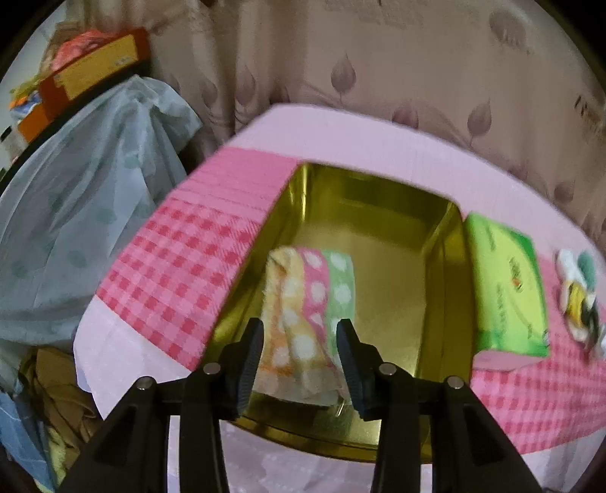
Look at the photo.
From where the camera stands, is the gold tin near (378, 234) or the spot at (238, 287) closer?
The closer one is the spot at (238, 287).
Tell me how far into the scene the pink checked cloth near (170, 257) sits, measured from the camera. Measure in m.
Close to 0.222 meters.
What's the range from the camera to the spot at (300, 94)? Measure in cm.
The camera is 41.2 centimeters from the spot at (300, 94).
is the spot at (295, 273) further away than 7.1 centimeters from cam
yes
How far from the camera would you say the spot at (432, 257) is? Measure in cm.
Roughly 21.7 centimeters.
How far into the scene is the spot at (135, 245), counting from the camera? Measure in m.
Its depth is about 0.231 meters.
